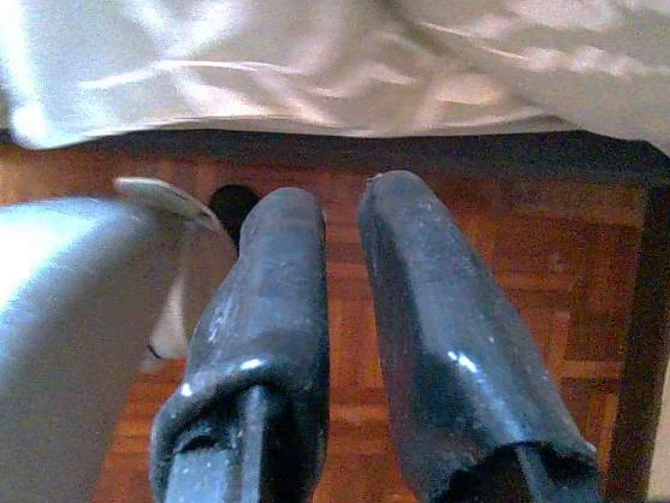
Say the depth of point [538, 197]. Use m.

0.726m

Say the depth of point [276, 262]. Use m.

0.065m

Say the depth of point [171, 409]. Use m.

0.065m

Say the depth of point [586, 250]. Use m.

0.751m

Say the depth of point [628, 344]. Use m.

0.796m

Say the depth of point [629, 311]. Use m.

0.783m

